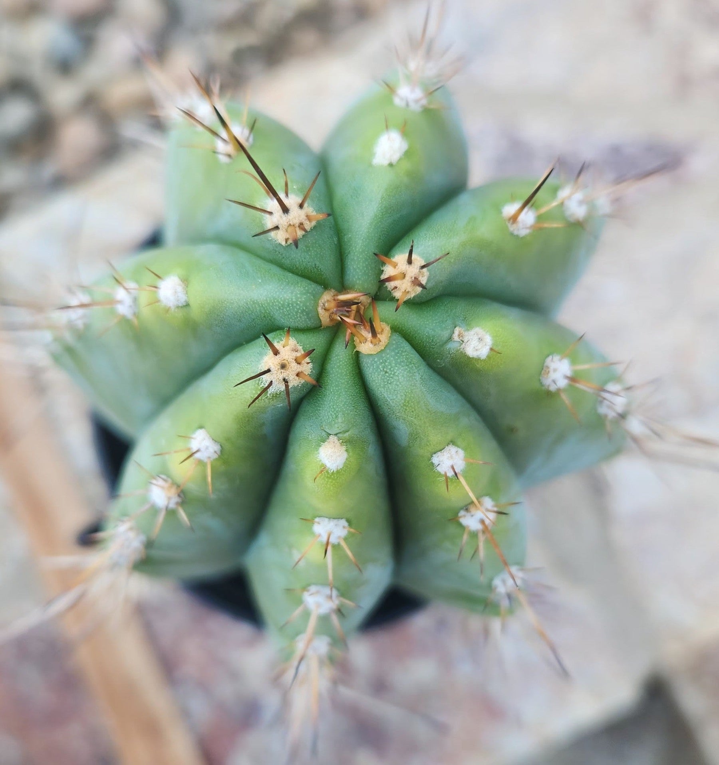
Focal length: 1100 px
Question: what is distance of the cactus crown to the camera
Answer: 15.9 centimeters.

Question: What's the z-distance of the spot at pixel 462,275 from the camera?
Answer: 16.3 centimeters.

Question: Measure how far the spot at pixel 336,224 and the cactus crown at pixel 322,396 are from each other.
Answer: 2.7 centimeters.

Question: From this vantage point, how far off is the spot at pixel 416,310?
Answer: 16.1 centimeters.

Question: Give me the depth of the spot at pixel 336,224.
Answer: 16.5 centimeters.

